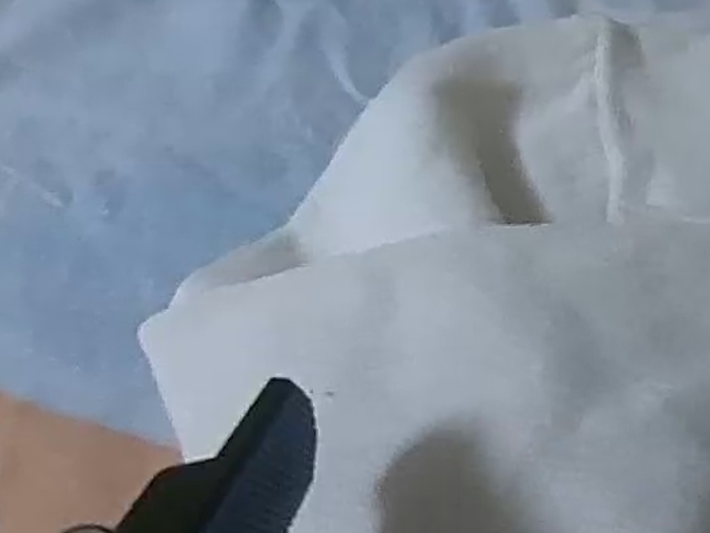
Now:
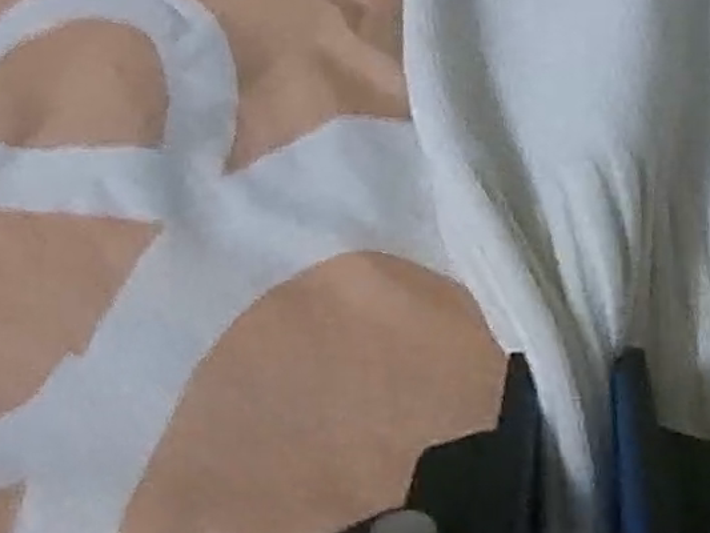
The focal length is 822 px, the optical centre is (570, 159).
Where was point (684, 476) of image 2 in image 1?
on the gripper
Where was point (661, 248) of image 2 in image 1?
out of view
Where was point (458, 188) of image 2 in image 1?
out of view
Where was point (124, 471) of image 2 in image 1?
out of view
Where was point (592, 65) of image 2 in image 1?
out of view
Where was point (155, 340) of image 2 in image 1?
out of view
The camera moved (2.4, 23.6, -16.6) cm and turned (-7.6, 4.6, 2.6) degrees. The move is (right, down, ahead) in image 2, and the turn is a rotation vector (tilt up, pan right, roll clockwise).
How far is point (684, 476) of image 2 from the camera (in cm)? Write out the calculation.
In image 1: it moves with the camera, so can't triangulate
Depth by eye ≈ 9.0 cm
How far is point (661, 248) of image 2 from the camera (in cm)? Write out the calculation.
In image 1: out of view, so can't triangulate
Depth by eye ≈ 15.1 cm
